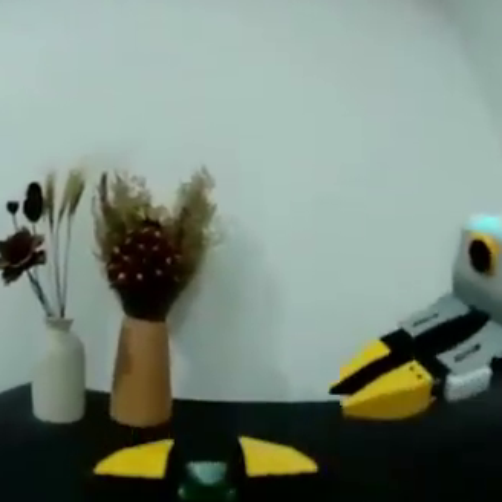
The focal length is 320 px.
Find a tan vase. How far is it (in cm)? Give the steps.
Position in the image: (143, 372)
Endpoints: (113, 369), (169, 375)
Span in the image = sqrt((169 - 113)^2 + (375 - 369)^2) = 56 px
True span: about 7.3 cm
Distance from the camera = focal length * true span / span in the image = 320 * 7.3 / 56 = 41.7 cm
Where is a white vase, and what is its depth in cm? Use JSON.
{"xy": [58, 377], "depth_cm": 36.1}
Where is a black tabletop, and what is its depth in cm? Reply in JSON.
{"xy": [438, 484], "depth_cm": 20.0}
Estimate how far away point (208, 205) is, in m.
0.476
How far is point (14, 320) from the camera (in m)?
0.535
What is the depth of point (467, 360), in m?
0.140
